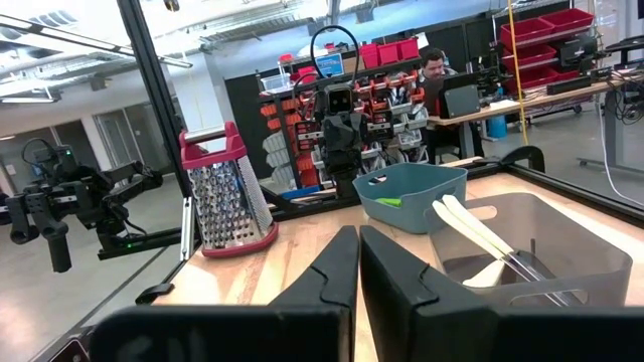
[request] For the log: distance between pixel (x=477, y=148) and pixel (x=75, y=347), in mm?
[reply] I get 2764 millimetres.
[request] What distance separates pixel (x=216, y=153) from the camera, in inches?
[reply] I'd say 24.2 inches.
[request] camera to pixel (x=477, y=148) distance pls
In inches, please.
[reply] Its depth is about 103.8 inches.
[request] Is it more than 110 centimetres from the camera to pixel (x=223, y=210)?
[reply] No
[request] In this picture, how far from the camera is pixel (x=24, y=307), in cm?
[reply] Pixel (x=24, y=307) sits about 288.4 centimetres away.
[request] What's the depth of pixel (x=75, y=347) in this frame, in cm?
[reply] Roughly 38.7 centimetres from the viewpoint.
